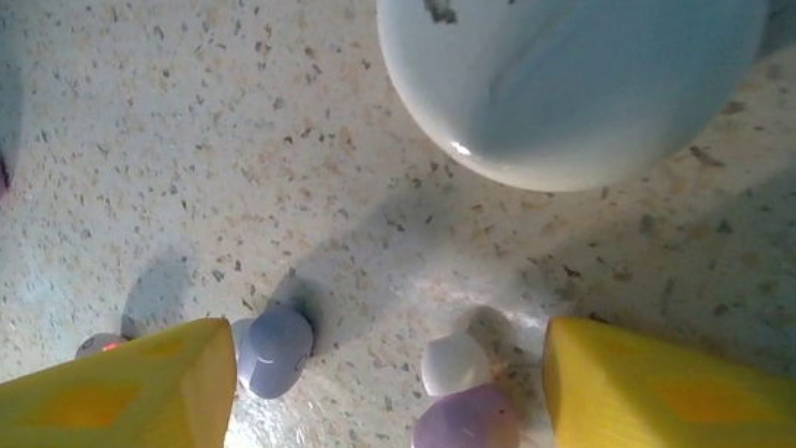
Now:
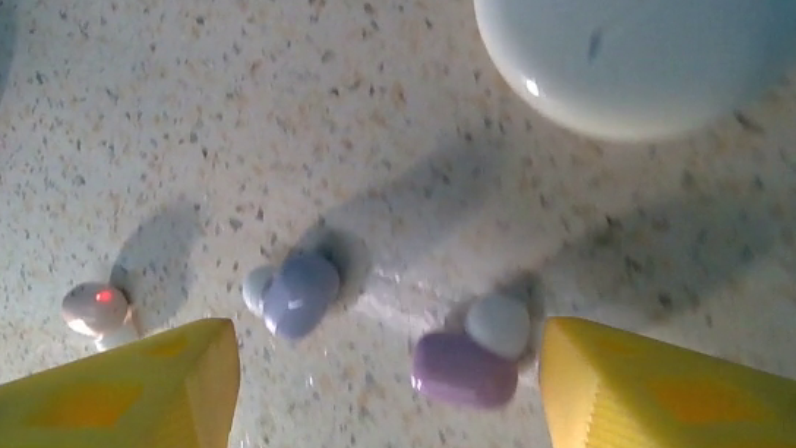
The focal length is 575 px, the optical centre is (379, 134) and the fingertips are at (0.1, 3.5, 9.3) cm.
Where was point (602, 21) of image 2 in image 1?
[498, 63]
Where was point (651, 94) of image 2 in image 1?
[561, 142]
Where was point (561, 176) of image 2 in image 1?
[512, 223]
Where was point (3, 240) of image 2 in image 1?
[34, 291]
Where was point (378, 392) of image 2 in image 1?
out of view
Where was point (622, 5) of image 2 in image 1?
[516, 43]
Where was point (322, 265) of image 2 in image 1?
[297, 318]
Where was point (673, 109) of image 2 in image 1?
[589, 155]
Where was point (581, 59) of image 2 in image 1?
[483, 106]
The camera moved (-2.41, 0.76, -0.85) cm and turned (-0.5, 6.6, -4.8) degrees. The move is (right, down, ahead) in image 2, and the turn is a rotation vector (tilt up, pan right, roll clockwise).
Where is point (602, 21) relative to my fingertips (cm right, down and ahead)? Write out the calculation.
Match in image 1: (498, 63)
Lens distortion: small
Corrected for the turn = (498, 63) rotated by (0.5, -6.6, 4.8) degrees = (436, 66)
Shift in x = 436 - 602 = -166 px
Pixels from centre = 436 - 379 = 57 px
Depth = (focal length * move right - pixels from centre * move ahead) / shift = (575 * (-2.41) - 57 * (-0.85)) / (-166) = (-1385.75 - (-48.45)) / (-166) = -1337.3 / (-166) = 8.1 cm
Right of the camera = (x - centre x) * depth / focal length = (602 - 379) * 8.1 / 575 = 3.1 cm
Down from the camera = (y - centre y) * depth / focal length = (21 - 134) * 8.1 / 575 = -1.6 cm
From the fingertips = (right, down, depth) - fingertips = (3.1, -1.6, 8.1) - (0.1, 3.5, 9.3) = (3.0, -5.1, -1.2) cm
If I closed now, would that point be between the fingertips? no
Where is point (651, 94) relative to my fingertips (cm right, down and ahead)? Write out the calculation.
Match in image 1: (561, 142)
Lens distortion: small
Corrected for the turn = (561, 142) rotated by (0.5, -6.6, 4.8) degrees = (489, 149)
Shift in x = 489 - 651 = -162 px
Pixels from centre = 489 - 379 = 110 px
Depth = (focal length * move right - pixels from centre * move ahead) / shift = (575 * (-2.41) - 110 * (-0.85)) / (-162) = (-1385.75 - (-93.5)) / (-162) = -1292.25 / (-162) = 8.0 cm
Right of the camera = (x - centre x) * depth / focal length = (651 - 379) * 8.0 / 575 = 3.8 cm
Down from the camera = (y - centre y) * depth / focal length = (94 - 134) * 8.0 / 575 = -0.6 cm
From the fingertips = (right, down, depth) - fingertips = (3.8, -0.6, 8.0) - (0.1, 3.5, 9.3) = (3.7, -4.1, -1.3) cm
If I closed now, would that point be between the fingertips? no
